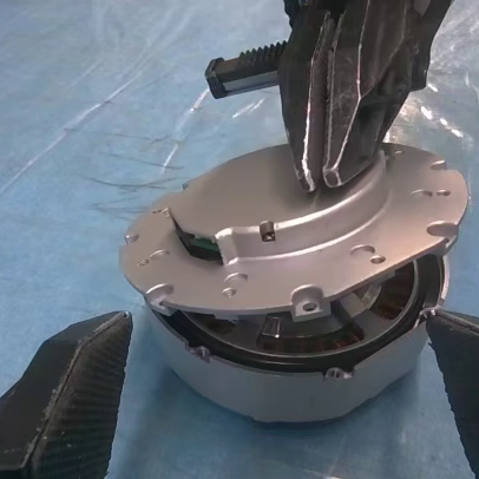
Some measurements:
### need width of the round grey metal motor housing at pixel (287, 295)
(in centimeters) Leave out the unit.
8.9

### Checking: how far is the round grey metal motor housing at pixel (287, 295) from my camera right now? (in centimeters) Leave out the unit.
9.9

